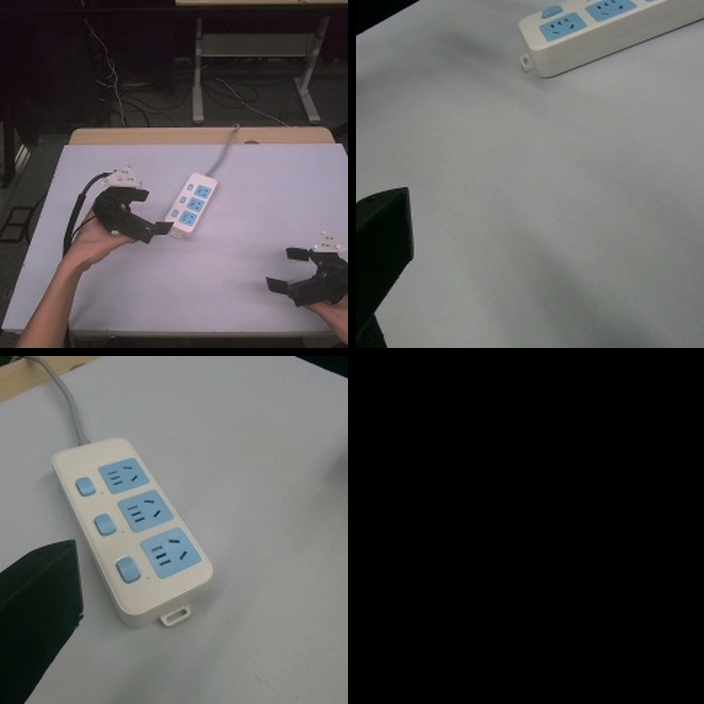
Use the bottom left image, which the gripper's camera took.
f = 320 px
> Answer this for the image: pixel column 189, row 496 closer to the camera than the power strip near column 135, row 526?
no
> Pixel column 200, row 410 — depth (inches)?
Along the camera's viewing axis, pixel column 200, row 410 is 14.9 in out.
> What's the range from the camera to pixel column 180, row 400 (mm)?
The distance between the lens and pixel column 180, row 400 is 388 mm.
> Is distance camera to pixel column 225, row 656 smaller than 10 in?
yes
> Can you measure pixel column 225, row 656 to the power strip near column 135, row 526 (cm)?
Going straight from pixel column 225, row 656 to the power strip near column 135, row 526 covers 11.4 cm.
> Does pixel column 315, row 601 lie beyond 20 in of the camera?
no
